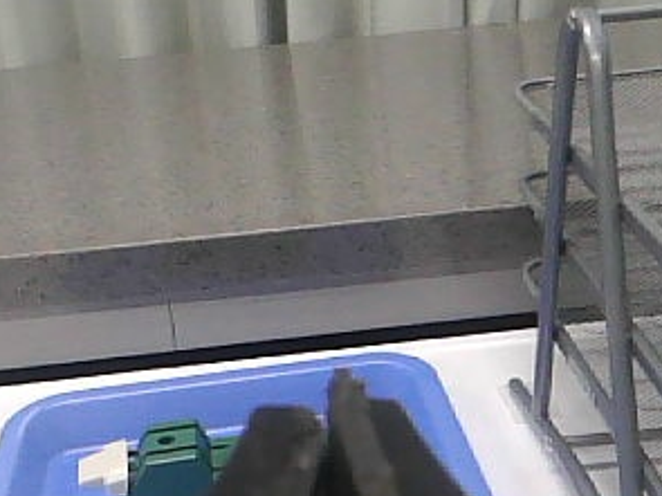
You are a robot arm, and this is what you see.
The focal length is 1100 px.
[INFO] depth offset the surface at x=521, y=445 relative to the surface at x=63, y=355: -11 centimetres
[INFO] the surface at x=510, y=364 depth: 74 centimetres
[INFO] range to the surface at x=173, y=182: 85 centimetres
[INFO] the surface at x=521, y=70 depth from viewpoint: 109 centimetres
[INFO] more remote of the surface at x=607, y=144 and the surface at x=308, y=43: the surface at x=308, y=43
